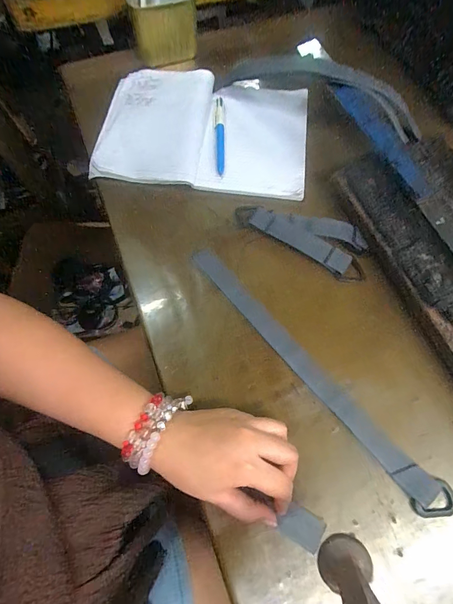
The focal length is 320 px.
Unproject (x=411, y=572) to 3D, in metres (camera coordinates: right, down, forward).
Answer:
(0.154, 0.225, 0.270)

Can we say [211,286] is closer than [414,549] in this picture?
No

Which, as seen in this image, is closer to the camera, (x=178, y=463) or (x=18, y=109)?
(x=178, y=463)

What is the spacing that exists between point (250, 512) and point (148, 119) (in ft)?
1.625

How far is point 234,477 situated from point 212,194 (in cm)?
33.1

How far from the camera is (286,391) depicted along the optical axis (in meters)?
0.331

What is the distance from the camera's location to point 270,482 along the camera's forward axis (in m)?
0.252

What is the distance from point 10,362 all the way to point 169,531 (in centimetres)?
27.0

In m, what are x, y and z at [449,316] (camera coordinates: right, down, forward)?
(0.223, 0.014, 0.325)

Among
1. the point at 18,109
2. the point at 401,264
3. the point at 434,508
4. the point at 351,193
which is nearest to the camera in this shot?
the point at 434,508

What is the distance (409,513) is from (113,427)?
0.269 meters

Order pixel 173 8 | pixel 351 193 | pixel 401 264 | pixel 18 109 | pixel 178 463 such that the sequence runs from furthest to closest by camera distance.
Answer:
pixel 18 109 → pixel 173 8 → pixel 351 193 → pixel 401 264 → pixel 178 463

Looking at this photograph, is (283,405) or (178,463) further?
(283,405)

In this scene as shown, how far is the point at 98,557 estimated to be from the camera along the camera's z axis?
281mm

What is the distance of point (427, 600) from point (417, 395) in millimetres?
163

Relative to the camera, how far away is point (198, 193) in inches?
16.95

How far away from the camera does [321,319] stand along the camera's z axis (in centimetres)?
36.3

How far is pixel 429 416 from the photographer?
12.54 inches

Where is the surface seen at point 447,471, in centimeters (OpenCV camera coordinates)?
(20.7, 15.8, 30.3)

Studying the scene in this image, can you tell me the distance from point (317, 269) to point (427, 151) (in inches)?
8.27

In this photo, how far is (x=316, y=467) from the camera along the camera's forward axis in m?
0.303

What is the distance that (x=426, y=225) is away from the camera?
1.150 ft

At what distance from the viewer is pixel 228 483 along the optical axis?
25.0 centimetres
